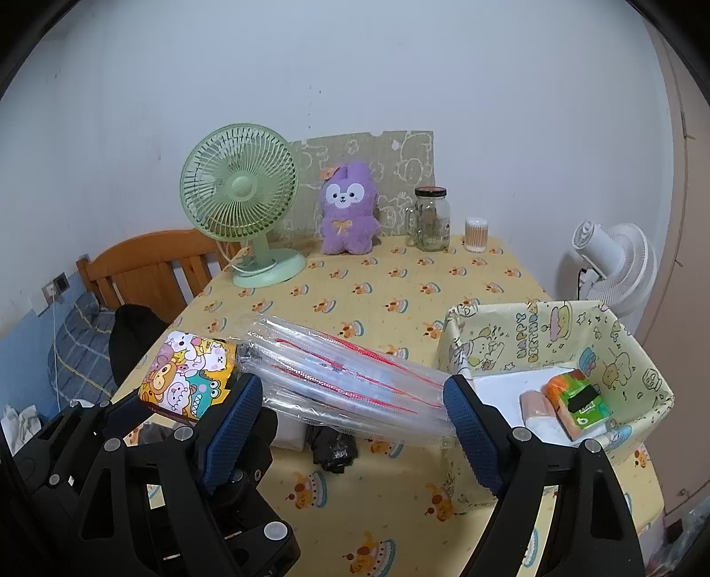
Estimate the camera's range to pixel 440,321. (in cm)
Pixel 440,321 lies at roughly 38.3 centimeters from the camera.
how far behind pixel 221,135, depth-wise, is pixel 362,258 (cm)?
The depth of pixel 362,258 minus the depth of pixel 221,135 comes out to 25.3 centimeters.
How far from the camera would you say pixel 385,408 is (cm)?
From the lens, pixel 385,408 is about 10.6 centimeters away.
